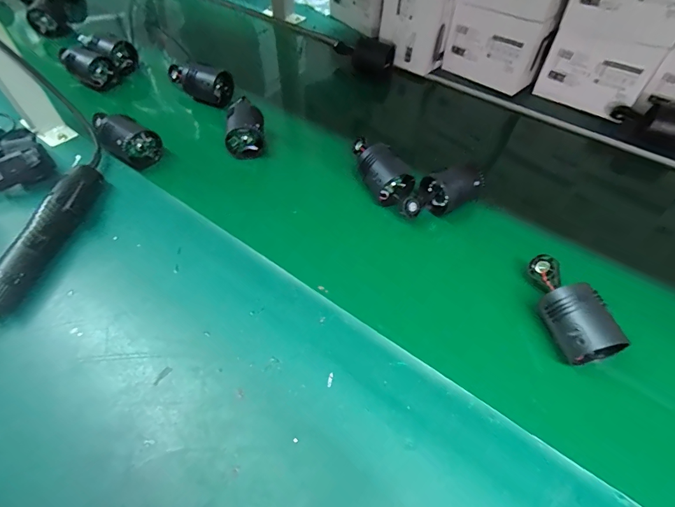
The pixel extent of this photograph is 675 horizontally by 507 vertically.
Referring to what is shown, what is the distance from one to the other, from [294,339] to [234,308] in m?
0.076

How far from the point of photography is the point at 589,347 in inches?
12.98

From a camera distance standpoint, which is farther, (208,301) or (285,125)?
(285,125)

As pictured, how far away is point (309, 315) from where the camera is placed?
0.384m

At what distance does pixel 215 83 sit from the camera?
610 mm

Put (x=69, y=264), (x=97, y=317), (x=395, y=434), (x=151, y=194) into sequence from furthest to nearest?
(x=151, y=194) → (x=69, y=264) → (x=97, y=317) → (x=395, y=434)

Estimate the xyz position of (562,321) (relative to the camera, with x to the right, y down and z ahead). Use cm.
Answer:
(21.8, 6.6, 35.2)

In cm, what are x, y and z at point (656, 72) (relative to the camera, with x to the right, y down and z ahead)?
(50.6, -28.6, 57.6)

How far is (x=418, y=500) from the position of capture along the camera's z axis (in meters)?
0.294

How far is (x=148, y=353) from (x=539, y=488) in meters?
0.366

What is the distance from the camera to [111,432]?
12.15 inches

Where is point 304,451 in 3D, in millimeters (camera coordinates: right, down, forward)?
(-28, 167, 306)

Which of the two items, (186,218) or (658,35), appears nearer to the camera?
(186,218)

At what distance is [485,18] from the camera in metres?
0.618

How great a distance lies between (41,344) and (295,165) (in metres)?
0.791

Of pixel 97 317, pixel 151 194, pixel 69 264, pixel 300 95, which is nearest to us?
pixel 97 317

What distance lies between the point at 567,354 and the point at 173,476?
368mm

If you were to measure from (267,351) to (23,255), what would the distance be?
0.279m

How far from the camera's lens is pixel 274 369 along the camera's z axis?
347mm

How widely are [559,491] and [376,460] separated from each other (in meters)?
0.148

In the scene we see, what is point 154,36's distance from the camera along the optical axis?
67.44 inches

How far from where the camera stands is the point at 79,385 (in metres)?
0.333

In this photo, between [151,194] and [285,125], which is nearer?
[151,194]
